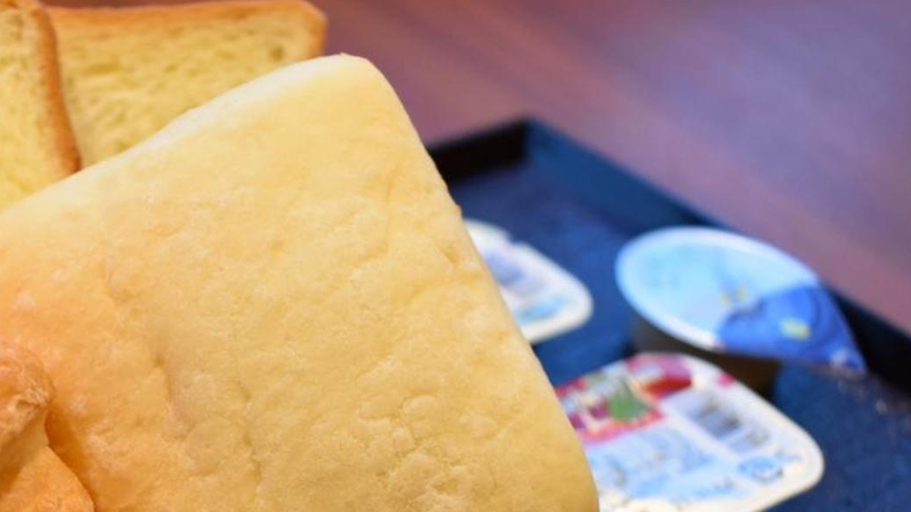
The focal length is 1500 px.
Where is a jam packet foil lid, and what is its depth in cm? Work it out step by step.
Position in the image: (681, 452)
Endpoints: (573, 427), (814, 483)
Apparent size = sqrt((814 - 573)^2 + (483 - 427)^2) = 247 px
Real size: about 5.2 cm
Distance from the camera = focal length * real size / apparent size = 1500 * 5.2 / 247 = 31.6 cm
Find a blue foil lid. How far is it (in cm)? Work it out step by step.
Position in the image: (734, 298)
Endpoints: (618, 256), (856, 343)
Apparent size = sqrt((856 - 618)^2 + (343 - 256)^2) = 253 px
Real size: about 6.2 cm
Distance from the camera = focal length * real size / apparent size = 1500 * 6.2 / 253 = 36.8 cm
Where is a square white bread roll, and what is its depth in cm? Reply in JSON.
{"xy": [281, 397], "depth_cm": 22.0}
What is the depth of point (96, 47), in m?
0.316
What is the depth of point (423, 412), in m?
0.223
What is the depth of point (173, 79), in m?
0.319
